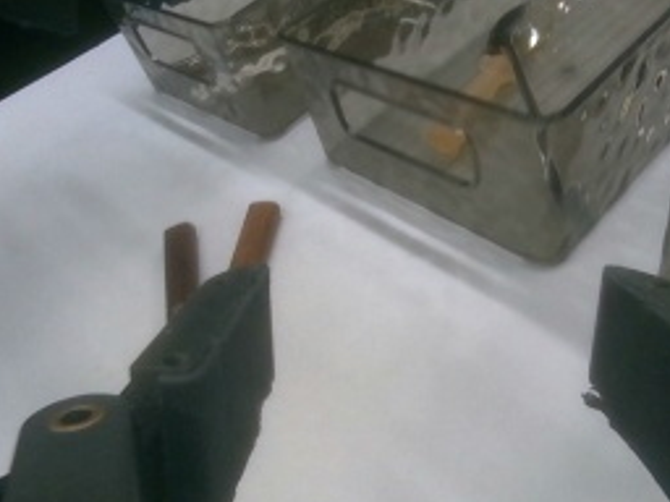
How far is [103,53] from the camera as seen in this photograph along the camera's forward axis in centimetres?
51.1

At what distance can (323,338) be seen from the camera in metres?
0.241

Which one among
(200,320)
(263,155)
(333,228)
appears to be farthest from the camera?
(263,155)

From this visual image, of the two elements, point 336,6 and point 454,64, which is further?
point 454,64

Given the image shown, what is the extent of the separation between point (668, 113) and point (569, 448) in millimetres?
156

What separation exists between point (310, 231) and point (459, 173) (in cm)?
8.4

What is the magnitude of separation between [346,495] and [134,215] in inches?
8.46

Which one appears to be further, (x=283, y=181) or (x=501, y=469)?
(x=283, y=181)

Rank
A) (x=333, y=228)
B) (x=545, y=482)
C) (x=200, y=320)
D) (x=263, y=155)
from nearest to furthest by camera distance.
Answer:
(x=200, y=320)
(x=545, y=482)
(x=333, y=228)
(x=263, y=155)

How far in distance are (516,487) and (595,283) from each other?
0.090 m

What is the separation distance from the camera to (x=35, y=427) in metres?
0.066

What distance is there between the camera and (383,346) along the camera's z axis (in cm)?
23.0

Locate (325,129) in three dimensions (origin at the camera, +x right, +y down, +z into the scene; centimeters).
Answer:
(-0.4, -6.3, 29.8)

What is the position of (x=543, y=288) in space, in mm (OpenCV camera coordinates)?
(86, 16, 227)

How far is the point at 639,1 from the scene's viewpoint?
34.7cm

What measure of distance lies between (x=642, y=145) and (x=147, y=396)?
23.5cm

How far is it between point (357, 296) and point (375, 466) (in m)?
0.078

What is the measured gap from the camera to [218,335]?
0.075 m

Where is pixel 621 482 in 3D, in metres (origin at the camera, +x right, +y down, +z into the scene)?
(0.090, 0.073, 0.170)

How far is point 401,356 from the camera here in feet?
0.736

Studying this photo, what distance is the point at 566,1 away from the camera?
369mm

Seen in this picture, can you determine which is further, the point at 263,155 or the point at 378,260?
the point at 263,155

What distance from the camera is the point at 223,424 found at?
7.3 cm
